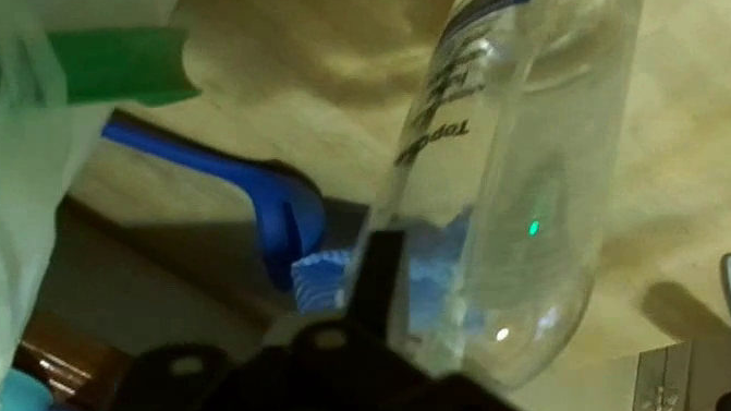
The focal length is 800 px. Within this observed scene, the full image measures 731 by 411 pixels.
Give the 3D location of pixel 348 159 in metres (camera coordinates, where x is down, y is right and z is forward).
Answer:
(-0.029, -0.010, 0.509)

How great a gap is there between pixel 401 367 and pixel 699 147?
34.2cm

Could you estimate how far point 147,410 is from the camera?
0.338 ft

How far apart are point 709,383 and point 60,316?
76.8 centimetres

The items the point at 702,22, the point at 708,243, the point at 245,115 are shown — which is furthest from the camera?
the point at 245,115

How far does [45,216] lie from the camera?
0.882 feet

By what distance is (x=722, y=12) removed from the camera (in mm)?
331

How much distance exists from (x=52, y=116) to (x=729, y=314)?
0.430 m

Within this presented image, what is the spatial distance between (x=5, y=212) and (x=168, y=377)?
166mm

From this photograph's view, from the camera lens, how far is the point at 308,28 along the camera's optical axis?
428mm

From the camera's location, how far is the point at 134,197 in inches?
24.92

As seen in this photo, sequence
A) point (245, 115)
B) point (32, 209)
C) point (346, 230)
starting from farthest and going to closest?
1. point (346, 230)
2. point (245, 115)
3. point (32, 209)

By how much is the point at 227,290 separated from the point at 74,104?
457 mm

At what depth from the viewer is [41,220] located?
26.9cm

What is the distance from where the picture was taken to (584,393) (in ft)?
3.461

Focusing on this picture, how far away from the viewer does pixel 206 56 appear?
1.557 ft

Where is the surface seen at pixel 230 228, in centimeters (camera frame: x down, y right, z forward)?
(1.7, -10.0, 62.2)

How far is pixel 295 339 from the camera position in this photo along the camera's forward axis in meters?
0.118

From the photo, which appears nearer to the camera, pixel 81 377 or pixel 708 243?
pixel 708 243

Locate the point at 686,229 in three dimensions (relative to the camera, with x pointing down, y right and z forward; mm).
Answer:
(15, 190, 454)

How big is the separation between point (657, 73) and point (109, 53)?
243 millimetres

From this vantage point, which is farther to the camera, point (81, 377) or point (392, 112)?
point (81, 377)
